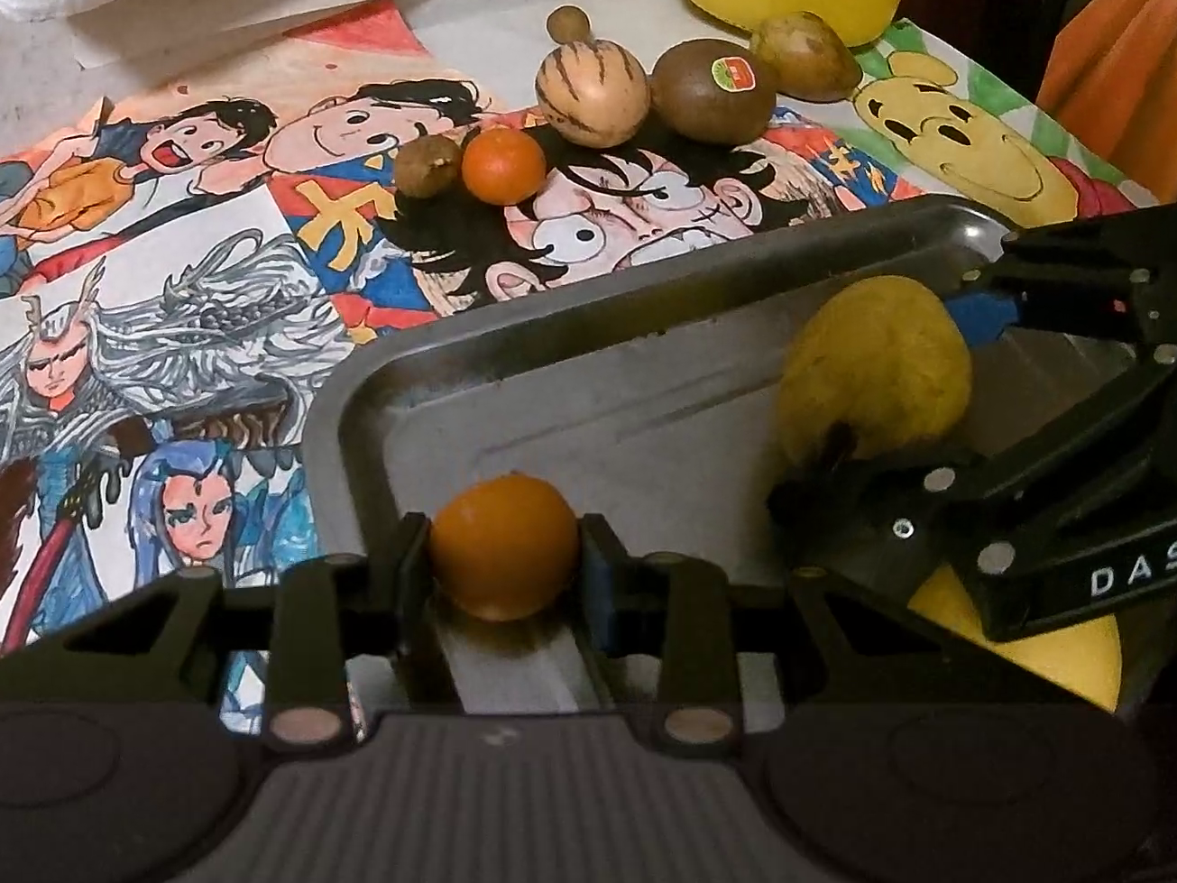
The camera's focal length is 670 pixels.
> Seen from the camera, which is farther off, the sticker at pixel (734, 73) or the metal tray at pixel (586, 321)?
The sticker.
> How far would I have to move to get from the metal tray at pixel (586, 321) to the small brown fruit at pixel (425, 165) in a straight line? In mm, please.
103 mm.
> Width across the small brown fruit at pixel (425, 165), please. In mm, please.
28 mm.
> Say which is more distant from the camera: the cartoon-print cloth at pixel (90, 284) or the small orange at pixel (503, 556).
The cartoon-print cloth.
> Can you see whether the pear at pixel (869, 365) or the striped melon-like fruit at pixel (591, 94) is farther from the camera?
The striped melon-like fruit.
